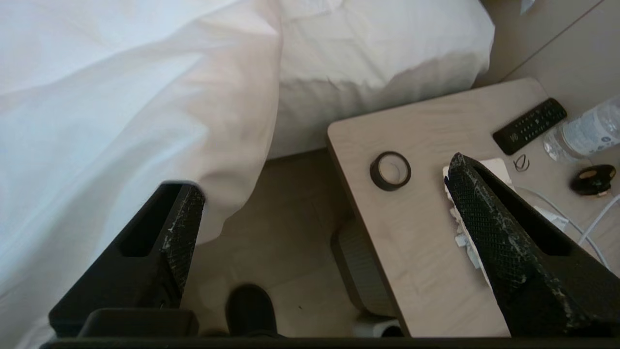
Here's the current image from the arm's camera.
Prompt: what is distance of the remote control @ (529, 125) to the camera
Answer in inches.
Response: 21.3

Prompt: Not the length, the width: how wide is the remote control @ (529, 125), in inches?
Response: 1.8

